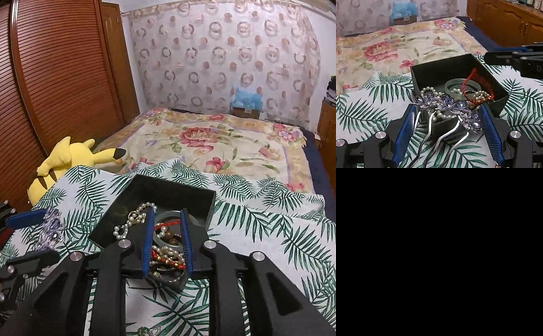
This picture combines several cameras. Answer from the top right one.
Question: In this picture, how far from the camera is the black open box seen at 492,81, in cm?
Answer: 24.5 centimetres or so.

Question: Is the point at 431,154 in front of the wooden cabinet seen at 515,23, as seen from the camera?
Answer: yes

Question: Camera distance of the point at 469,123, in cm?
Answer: Estimated at 12.4 centimetres.

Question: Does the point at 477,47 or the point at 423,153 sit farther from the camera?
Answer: The point at 477,47, it's more distant.

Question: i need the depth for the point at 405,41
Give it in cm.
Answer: The point at 405,41 sits about 106.6 centimetres away.

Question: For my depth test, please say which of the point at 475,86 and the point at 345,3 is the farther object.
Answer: Farther: the point at 345,3

